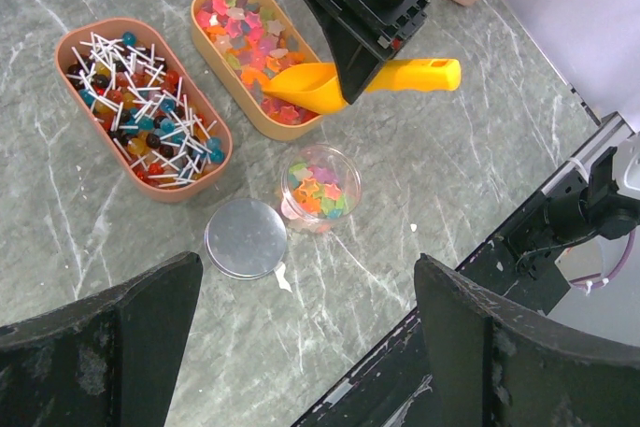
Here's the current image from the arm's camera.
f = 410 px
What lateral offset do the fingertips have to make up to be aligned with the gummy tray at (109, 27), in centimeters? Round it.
Left by 21 centimeters
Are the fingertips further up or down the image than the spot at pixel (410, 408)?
Up
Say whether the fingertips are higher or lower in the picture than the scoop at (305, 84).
Lower
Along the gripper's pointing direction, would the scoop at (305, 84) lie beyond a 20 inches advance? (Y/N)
N
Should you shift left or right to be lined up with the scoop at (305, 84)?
Left
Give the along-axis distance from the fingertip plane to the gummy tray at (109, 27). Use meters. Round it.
0.31 meters
